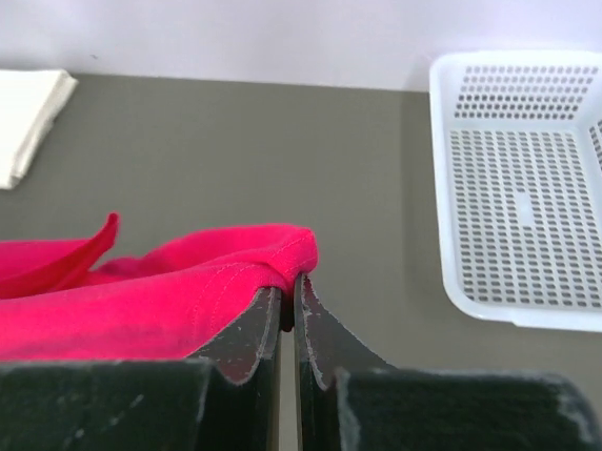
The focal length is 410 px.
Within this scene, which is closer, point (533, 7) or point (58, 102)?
point (533, 7)

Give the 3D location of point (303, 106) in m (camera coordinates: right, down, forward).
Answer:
(0.004, -0.186, 0.646)

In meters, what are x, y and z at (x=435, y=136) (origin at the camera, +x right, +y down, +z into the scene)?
(0.155, -0.104, 0.477)

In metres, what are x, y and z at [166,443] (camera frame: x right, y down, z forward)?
(-0.010, 0.016, 0.030)

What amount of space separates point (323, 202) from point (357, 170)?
6.9cm

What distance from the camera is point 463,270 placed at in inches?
19.90

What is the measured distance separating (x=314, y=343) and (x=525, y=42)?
1.979ft

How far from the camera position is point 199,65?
0.664m

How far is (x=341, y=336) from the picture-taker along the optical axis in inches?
3.54

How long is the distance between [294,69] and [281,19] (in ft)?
0.290

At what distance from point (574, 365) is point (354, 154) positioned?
1.229 ft

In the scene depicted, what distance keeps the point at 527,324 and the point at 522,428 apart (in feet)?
1.324

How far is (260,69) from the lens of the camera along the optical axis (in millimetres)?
652

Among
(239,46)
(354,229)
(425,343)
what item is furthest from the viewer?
(239,46)

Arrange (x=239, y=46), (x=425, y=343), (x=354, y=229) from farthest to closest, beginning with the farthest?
(x=239, y=46) > (x=354, y=229) > (x=425, y=343)

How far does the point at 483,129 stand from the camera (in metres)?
0.597

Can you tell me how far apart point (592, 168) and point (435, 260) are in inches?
10.03

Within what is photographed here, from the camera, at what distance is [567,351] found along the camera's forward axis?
0.461 metres

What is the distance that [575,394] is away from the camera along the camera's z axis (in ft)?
0.109

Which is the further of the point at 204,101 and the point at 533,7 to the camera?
the point at 204,101

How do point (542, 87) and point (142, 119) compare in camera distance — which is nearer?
point (542, 87)

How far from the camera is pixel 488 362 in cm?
46.3

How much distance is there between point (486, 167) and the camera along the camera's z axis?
1.864ft
